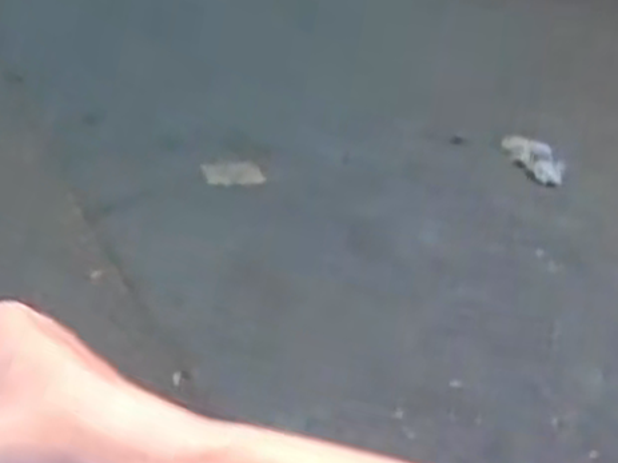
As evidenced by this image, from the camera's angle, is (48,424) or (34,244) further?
(34,244)

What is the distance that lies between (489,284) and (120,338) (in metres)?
0.429

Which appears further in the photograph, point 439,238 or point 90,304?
point 439,238

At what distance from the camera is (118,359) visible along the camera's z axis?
3.570 ft

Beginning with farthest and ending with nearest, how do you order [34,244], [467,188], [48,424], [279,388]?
[467,188] → [34,244] → [279,388] → [48,424]

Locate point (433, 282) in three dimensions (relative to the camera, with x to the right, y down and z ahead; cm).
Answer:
(14.5, 6.0, 121.7)

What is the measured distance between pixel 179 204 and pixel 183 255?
0.101m

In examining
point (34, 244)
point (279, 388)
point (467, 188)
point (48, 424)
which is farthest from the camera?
point (467, 188)

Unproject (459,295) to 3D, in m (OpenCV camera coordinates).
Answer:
(0.173, 0.074, 1.196)

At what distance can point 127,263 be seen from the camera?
118.3cm

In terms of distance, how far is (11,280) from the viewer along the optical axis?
1.163 meters

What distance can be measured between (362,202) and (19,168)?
44.3cm

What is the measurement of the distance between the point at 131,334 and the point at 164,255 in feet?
0.432

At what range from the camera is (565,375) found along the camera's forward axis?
3.661 feet

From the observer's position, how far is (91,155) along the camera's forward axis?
4.486 ft

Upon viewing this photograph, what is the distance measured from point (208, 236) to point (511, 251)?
1.210ft

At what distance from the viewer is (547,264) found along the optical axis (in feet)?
4.124

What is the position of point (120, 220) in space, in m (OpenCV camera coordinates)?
(-0.228, -0.013, 1.241)

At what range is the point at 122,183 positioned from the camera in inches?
51.43

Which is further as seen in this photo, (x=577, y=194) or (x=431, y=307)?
(x=577, y=194)

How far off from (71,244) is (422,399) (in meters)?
0.448

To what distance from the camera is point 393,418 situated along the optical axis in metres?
1.070

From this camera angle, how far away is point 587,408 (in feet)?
3.568
